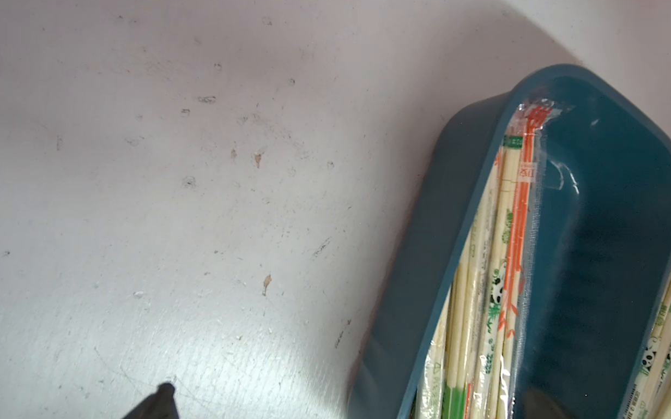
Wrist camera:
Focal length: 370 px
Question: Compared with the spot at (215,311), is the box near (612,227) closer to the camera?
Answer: No

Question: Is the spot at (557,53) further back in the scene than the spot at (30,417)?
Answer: Yes

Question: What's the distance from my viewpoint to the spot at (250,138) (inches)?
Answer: Approximately 7.3 inches

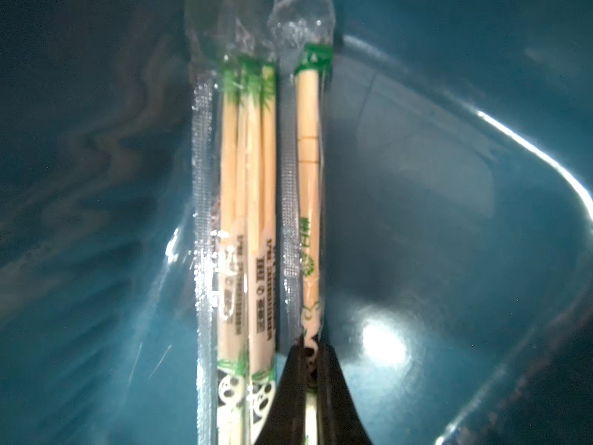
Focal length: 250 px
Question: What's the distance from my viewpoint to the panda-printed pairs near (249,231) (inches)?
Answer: Approximately 3.2 inches

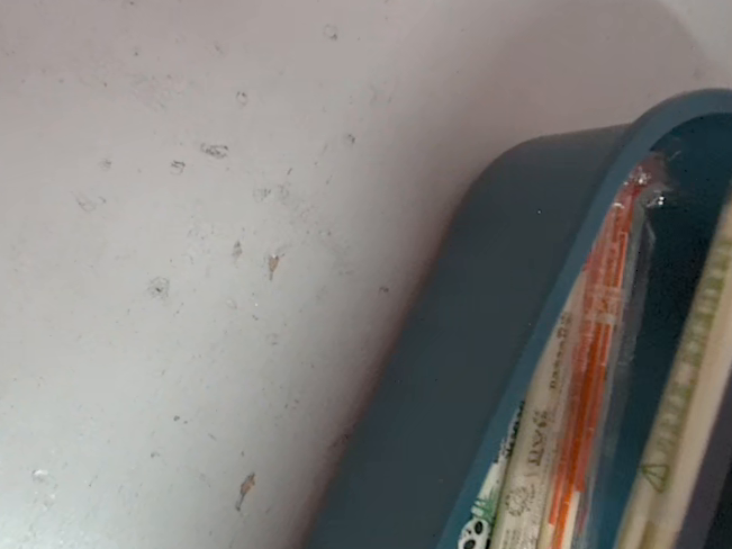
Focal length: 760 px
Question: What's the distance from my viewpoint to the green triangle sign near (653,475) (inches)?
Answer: Approximately 8.3 inches

